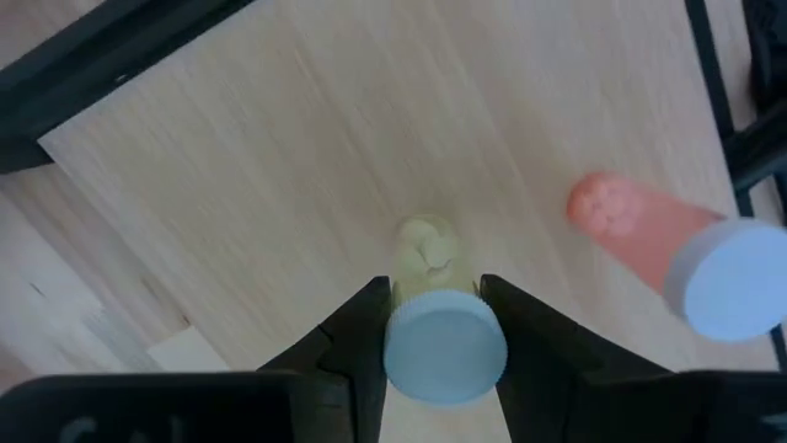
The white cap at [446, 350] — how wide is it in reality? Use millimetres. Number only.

25

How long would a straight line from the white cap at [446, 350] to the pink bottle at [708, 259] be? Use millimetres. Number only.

54

